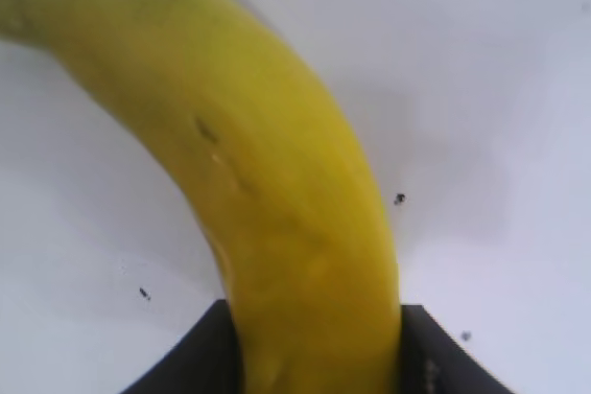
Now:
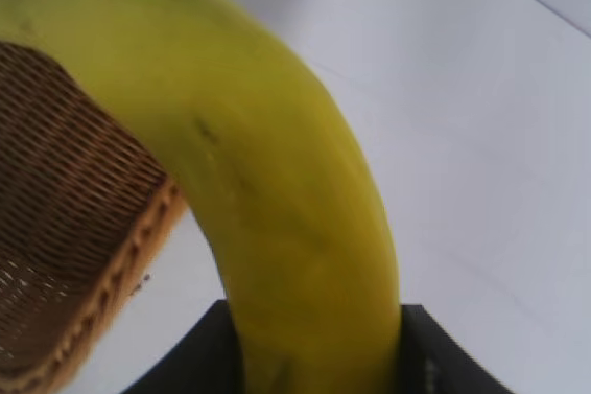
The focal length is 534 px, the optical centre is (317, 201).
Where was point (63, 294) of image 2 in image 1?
out of view
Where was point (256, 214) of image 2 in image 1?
moved
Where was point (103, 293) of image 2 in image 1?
out of view
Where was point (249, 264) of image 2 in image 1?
moved
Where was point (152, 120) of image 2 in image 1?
moved
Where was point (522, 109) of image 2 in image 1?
out of view
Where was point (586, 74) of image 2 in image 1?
out of view
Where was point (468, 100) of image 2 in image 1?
out of view
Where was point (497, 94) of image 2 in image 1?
out of view
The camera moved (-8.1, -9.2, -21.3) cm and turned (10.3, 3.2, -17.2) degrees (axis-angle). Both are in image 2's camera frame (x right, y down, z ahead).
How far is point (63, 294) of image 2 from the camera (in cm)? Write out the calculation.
Same point in image 1: out of view, so can't triangulate
Depth by eye: about 31.7 cm
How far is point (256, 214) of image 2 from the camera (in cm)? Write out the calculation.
Same point in image 1: it moved, so can't triangulate
Depth by eye: about 9.2 cm
